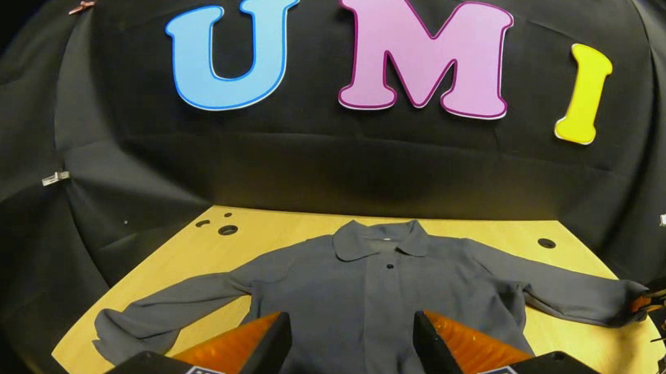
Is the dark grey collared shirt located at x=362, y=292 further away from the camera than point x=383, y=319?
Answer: Yep.
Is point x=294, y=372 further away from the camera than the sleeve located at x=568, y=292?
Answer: Nope.
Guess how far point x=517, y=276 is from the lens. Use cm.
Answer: 40.1 centimetres.
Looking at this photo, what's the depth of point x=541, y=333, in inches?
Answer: 10.0 inches.
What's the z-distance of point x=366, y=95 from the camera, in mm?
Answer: 497 millimetres.
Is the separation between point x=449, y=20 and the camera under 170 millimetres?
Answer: Nope.
